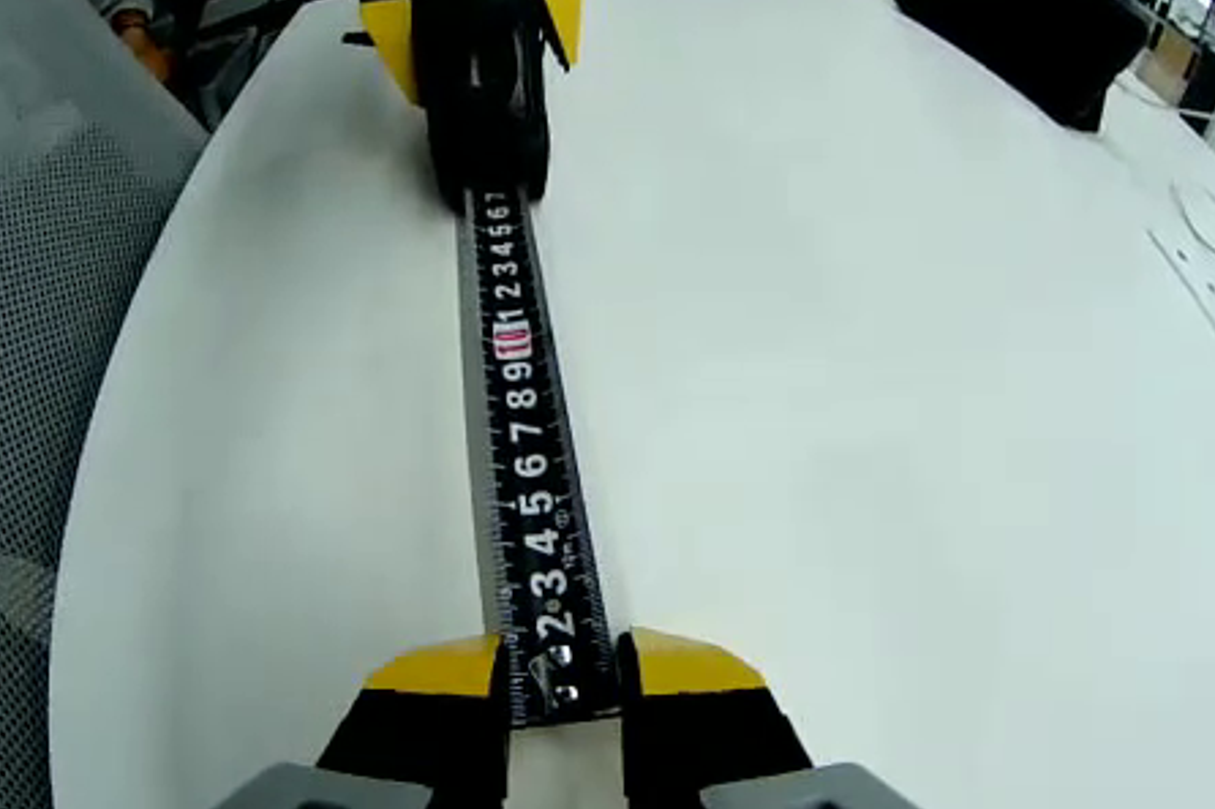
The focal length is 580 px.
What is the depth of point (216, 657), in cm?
12.2
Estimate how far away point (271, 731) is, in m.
0.11
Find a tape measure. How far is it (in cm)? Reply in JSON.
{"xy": [535, 543], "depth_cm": 12.9}
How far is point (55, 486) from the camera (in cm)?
17.0
